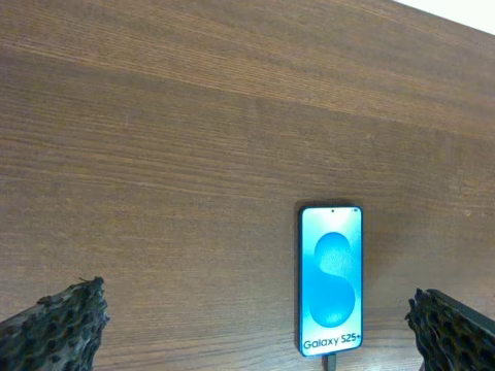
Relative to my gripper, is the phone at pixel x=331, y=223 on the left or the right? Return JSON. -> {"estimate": "right"}
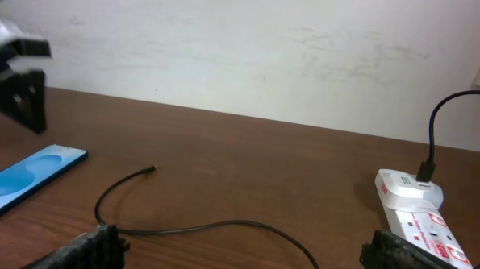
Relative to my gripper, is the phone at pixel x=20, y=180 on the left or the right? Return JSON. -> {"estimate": "left"}
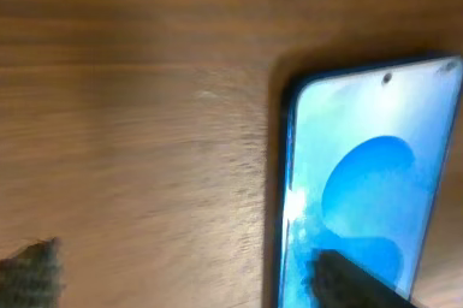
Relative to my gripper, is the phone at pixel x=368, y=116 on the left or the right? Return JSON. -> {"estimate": "right"}
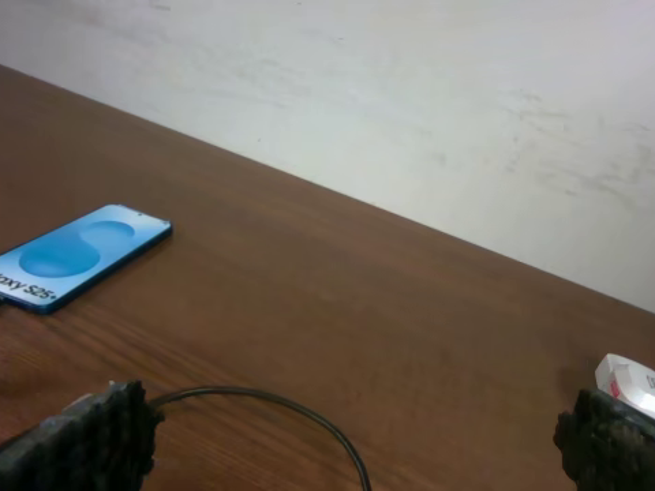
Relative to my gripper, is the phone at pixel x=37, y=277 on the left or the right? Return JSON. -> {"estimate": "left"}
